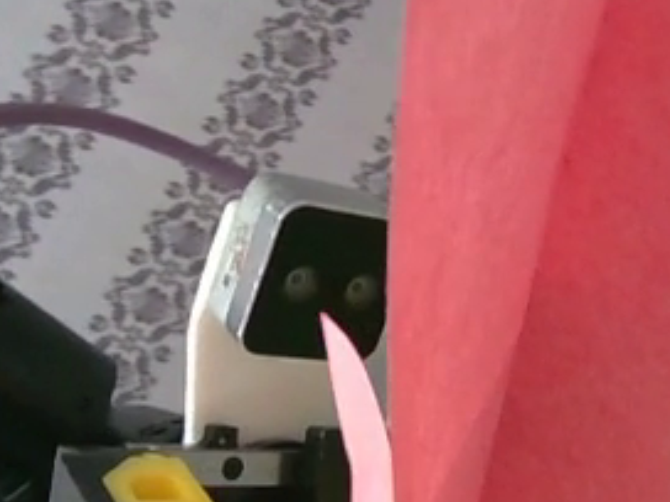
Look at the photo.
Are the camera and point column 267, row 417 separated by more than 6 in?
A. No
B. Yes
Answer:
B
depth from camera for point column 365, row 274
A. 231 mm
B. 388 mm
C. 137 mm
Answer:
A
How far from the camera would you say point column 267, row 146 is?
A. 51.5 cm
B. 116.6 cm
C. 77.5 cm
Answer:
C
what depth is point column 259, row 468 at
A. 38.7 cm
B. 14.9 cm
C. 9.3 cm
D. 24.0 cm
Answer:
D
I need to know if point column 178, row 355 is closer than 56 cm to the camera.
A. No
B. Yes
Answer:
A
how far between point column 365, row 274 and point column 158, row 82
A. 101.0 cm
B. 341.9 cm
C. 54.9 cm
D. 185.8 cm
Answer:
C
